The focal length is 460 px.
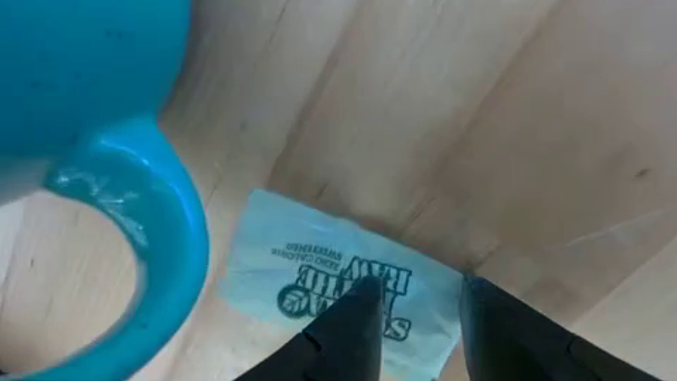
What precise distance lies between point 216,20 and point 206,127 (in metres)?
0.024

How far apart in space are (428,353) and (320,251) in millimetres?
35

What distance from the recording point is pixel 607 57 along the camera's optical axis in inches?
3.23

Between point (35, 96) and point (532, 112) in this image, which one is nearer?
point (35, 96)

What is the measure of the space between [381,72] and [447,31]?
0.050 feet

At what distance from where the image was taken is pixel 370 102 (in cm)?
9.8

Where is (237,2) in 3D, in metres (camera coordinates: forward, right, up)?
(0.101, -0.021, 0.040)

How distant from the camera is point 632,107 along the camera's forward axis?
0.271ft

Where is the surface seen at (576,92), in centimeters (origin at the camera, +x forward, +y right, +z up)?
(8.5, 4.5, 1.9)

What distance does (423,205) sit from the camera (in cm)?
10.0

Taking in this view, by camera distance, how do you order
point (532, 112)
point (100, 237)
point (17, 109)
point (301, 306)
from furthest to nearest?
point (100, 237) > point (301, 306) > point (532, 112) > point (17, 109)

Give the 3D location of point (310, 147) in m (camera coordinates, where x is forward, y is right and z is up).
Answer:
(0.105, -0.006, 0.010)

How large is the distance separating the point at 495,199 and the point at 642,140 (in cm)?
2.9

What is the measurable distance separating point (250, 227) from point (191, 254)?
0.027 meters

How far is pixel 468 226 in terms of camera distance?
98 mm

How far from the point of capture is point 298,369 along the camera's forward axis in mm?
62

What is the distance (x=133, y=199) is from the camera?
84mm

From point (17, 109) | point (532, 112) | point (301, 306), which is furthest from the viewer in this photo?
point (301, 306)

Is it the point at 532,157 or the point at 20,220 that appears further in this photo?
the point at 20,220

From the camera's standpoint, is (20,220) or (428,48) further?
(20,220)

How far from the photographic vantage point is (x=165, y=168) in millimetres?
83

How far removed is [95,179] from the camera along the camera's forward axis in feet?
0.264

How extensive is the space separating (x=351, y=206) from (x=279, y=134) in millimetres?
23
